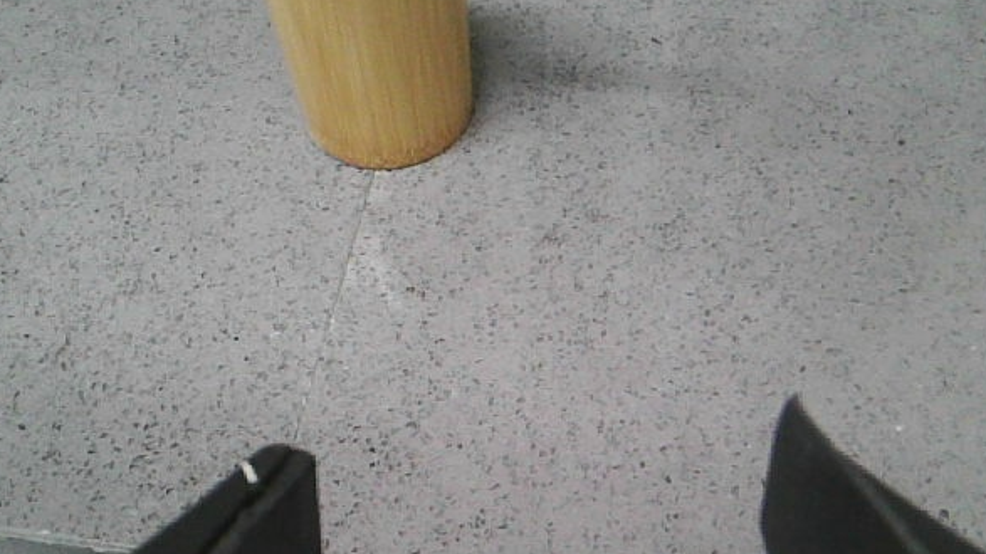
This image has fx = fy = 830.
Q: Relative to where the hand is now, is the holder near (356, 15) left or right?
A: left
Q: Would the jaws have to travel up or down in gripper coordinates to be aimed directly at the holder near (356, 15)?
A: The gripper should go up.
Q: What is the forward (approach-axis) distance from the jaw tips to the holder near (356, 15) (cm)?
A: I'd say 21.7 centimeters.
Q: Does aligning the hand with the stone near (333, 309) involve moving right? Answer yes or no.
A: No
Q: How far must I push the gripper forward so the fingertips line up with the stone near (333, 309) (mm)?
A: Close to 211 millimeters.
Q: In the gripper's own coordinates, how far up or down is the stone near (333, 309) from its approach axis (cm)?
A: It's 6.2 centimeters down.
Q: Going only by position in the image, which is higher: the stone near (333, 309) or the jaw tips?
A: The stone near (333, 309) is higher in the image.
